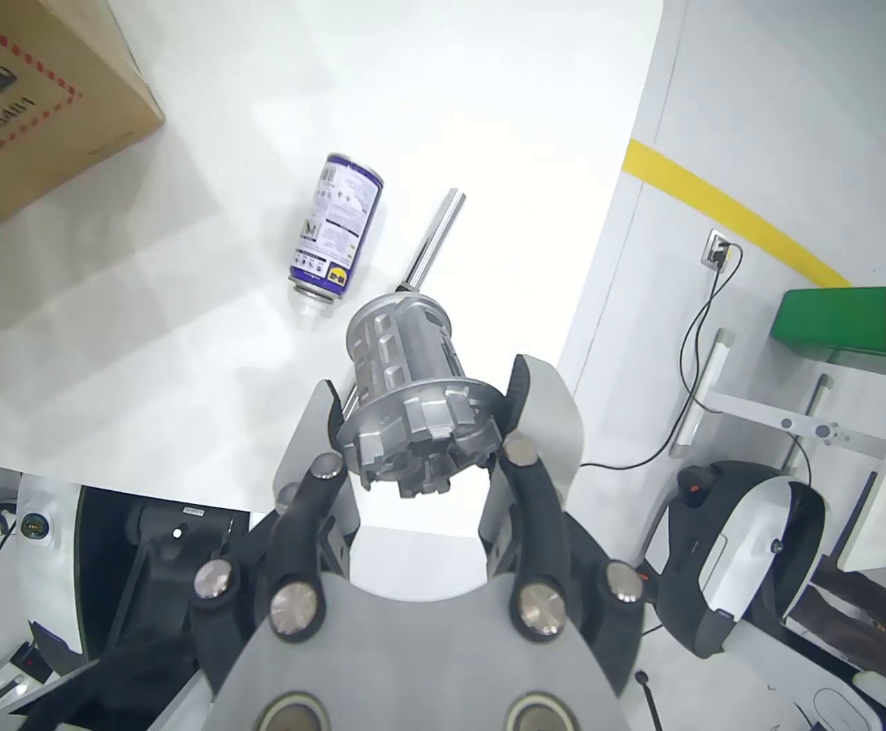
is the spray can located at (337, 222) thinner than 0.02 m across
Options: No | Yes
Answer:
No
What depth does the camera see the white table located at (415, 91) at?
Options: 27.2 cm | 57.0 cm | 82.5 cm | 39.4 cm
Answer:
27.2 cm
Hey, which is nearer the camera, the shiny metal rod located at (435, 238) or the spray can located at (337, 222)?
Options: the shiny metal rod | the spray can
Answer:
the spray can
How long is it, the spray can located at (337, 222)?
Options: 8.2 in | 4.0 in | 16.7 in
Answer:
4.0 in
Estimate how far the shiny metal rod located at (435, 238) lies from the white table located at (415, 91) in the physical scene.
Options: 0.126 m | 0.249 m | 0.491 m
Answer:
0.126 m
